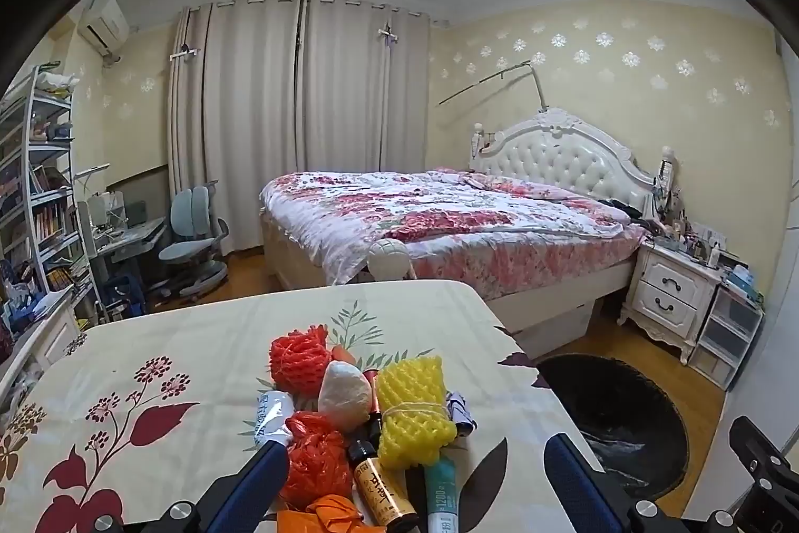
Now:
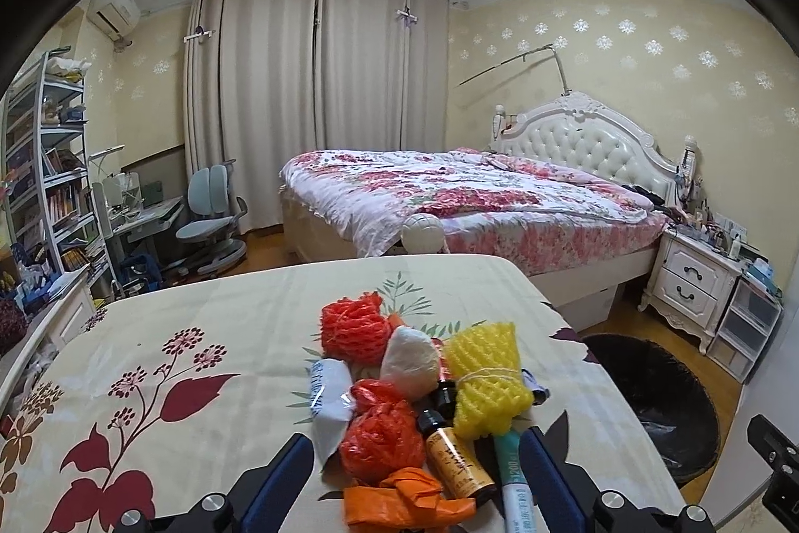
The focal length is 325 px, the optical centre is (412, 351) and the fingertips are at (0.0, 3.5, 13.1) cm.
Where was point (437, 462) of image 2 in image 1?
[363, 490]
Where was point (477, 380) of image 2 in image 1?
[397, 415]
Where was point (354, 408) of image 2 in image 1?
[290, 439]
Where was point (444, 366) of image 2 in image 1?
[379, 397]
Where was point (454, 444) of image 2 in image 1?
[379, 474]
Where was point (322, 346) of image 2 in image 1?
[272, 377]
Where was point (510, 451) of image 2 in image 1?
[439, 480]
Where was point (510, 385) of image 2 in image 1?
[429, 419]
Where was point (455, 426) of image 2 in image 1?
[379, 457]
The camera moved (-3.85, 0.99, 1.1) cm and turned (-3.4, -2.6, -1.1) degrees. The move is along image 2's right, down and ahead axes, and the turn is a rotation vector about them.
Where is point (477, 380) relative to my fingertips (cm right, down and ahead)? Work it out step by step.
In image 1: (397, 415)
Lens distortion: small
Without the rotation = (397, 415) rotated by (3.4, 2.6, 1.1) degrees = (411, 395)
Shift in x = 411 − 477 = -66 px
Pixels from centre = 411 − 412 = -1 px
Depth = (focal length × move right − pixels from centre × move ahead) / shift = (325 × (-3.85) − (-1) × 1.1) / (-66) = (-1251.25 − (-1.1)) / (-66) = -1250.15 / (-66) = 18.9 cm
Right of the camera = (x − centre x) × depth / focal length = (477 − 412) × 18.9 / 325 = 3.8 cm
Down from the camera = (y − centre y) × depth / focal length = (380 − 351) × 18.9 / 325 = 1.7 cm
From the fingertips = (right, down, depth) − fingertips = (3.8, 1.7, 18.9) − (0.0, 3.5, 13.1) = (3.8, -1.8, 5.8) cm
Between the fingers? no
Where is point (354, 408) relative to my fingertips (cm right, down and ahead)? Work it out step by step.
In image 1: (290, 439)
Lens distortion: too large to triangulate
Depth by eye ≈ 19.7 cm
Right of the camera ≈ -3.6 cm
Down from the camera ≈ 3.6 cm
From the fingertips = (right, down, depth) − fingertips = (-3.6, 3.6, 19.7) − (0.0, 3.5, 13.1) = (-3.6, 0.1, 6.6) cm
Between the fingers? no
